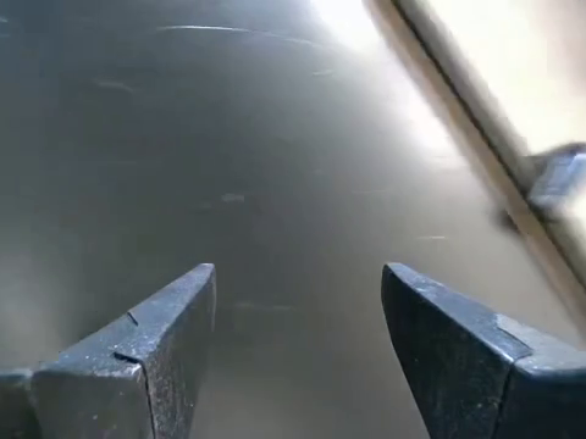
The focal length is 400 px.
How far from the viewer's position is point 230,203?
239 mm

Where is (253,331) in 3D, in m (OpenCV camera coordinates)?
(-0.023, 0.063, 0.225)

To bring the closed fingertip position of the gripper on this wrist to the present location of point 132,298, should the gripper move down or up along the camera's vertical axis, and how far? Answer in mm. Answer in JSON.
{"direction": "down", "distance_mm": 23}

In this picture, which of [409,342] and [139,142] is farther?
[139,142]

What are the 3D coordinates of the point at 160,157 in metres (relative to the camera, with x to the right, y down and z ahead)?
(-0.079, -0.037, 0.232)

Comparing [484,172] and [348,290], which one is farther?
[484,172]

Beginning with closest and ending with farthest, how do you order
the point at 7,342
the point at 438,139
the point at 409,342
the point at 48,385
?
the point at 48,385
the point at 409,342
the point at 7,342
the point at 438,139

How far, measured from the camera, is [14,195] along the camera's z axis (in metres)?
0.199

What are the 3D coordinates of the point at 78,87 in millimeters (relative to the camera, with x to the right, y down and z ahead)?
(-126, -78, 226)

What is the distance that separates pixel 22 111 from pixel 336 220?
0.195 m

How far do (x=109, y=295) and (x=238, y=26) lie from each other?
199 millimetres

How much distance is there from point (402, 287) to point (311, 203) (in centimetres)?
16.8

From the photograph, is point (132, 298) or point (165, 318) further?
point (132, 298)

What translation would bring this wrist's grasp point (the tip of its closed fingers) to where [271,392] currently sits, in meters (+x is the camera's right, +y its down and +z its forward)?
(-0.017, 0.077, 0.110)

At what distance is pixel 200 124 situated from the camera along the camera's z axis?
0.246 meters

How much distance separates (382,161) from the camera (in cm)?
28.7

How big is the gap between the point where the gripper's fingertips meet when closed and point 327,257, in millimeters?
144

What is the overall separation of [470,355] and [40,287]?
0.659 ft

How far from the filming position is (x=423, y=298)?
0.277 ft

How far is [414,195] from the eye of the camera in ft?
0.948

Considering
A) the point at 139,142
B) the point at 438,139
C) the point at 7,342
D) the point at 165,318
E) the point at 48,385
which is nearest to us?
the point at 48,385

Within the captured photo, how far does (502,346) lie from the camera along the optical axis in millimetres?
64

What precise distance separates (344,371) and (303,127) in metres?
0.159

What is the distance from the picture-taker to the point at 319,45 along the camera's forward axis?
0.295 metres

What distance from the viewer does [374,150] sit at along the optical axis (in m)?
0.287

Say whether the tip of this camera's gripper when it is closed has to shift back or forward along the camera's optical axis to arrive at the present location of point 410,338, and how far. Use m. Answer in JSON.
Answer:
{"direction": "back", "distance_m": 0.019}

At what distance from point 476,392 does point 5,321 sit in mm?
207
